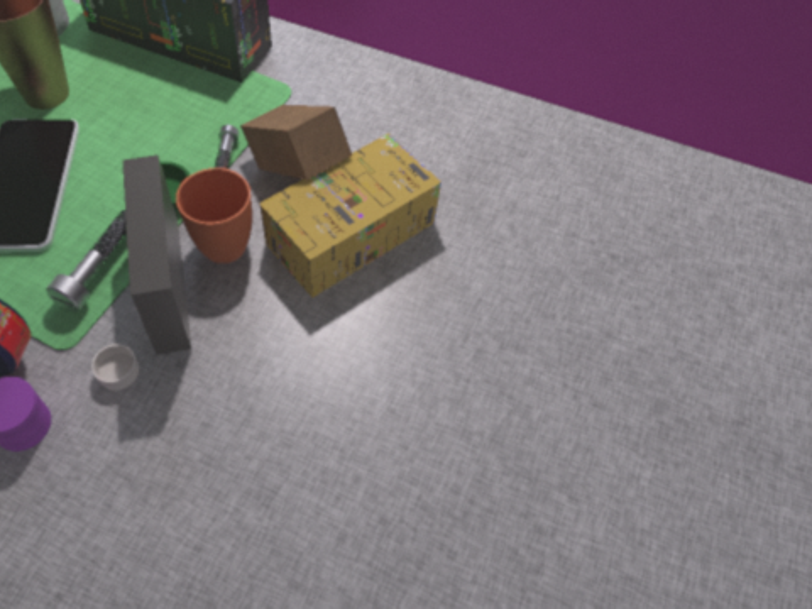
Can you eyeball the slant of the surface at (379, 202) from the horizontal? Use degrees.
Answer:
0
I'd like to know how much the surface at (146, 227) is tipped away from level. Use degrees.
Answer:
0
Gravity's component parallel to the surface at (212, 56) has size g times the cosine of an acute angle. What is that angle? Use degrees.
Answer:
0
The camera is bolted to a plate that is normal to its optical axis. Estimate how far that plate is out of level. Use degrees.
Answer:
33
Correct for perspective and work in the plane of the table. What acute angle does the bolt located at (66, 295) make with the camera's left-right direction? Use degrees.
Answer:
68
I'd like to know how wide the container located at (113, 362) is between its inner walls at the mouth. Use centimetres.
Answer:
2.9
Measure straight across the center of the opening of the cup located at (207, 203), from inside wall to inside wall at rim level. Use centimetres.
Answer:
5.4
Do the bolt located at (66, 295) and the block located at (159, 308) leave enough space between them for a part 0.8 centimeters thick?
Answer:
No
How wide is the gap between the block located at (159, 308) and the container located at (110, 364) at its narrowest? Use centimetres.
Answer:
1.4
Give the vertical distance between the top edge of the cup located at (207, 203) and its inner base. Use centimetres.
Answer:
6.3
